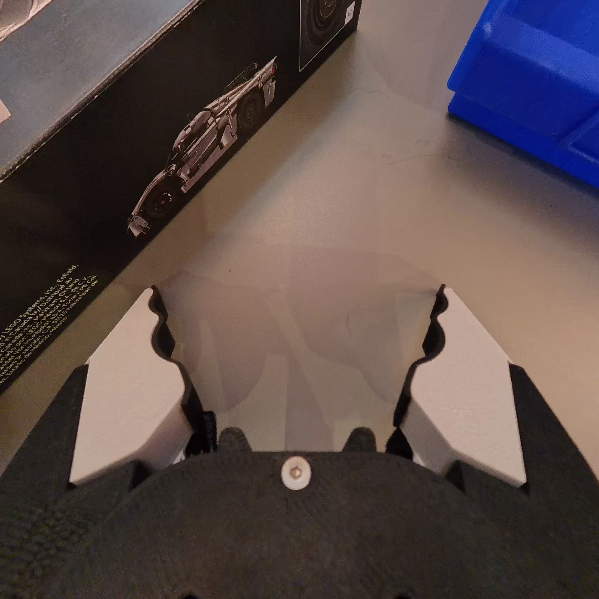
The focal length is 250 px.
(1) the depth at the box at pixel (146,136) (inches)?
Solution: 4.0 inches
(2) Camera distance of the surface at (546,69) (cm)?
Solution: 10.5 centimetres
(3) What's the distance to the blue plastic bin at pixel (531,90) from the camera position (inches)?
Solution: 4.5 inches
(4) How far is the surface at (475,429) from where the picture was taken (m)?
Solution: 0.061 metres
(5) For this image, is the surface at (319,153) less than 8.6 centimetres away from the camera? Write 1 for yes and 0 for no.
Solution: 0
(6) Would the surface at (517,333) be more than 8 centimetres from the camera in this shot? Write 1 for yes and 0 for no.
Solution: 1
